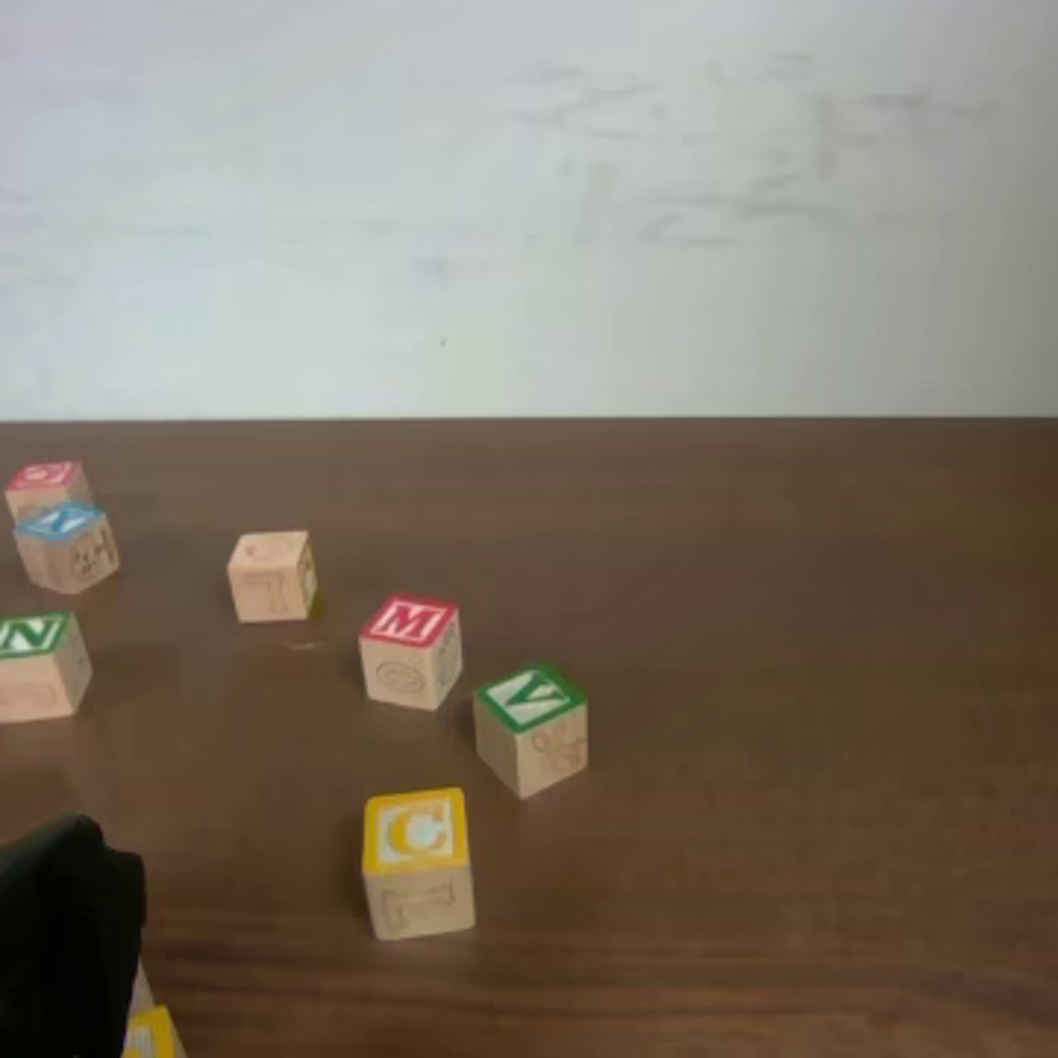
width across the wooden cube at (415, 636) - 4 centimeters.
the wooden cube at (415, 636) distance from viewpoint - 37 centimeters.
